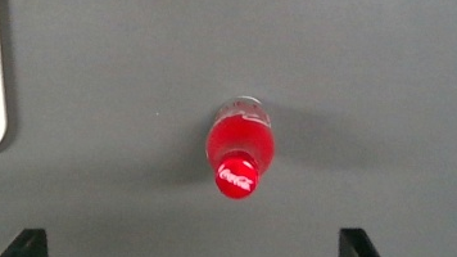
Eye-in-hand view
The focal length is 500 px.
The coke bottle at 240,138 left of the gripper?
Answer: No.
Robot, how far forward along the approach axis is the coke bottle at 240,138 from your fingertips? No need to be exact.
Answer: The axial distance from the jaws to the coke bottle at 240,138 is 7 in.
